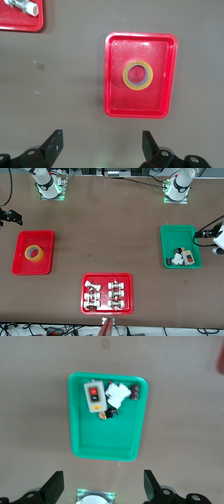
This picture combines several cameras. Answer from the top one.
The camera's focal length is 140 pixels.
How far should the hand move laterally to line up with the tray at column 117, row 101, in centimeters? 3.4 cm right
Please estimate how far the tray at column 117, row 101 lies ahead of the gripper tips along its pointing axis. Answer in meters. about 0.406 m
